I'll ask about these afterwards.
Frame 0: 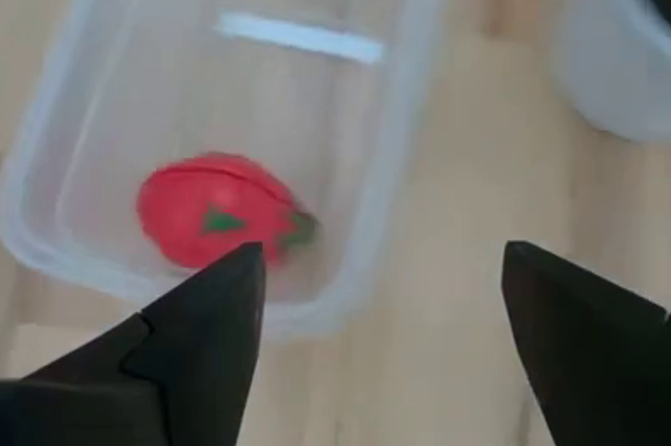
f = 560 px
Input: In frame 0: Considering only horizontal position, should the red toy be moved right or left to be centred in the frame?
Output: right
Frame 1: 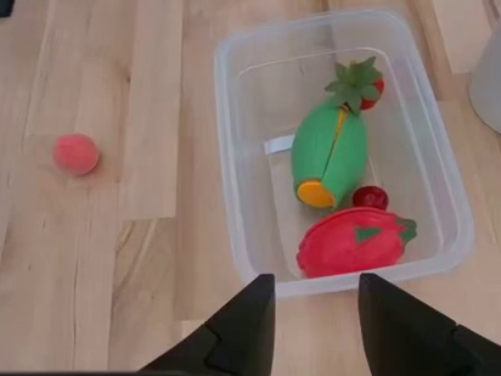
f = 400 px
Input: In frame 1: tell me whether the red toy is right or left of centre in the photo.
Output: right
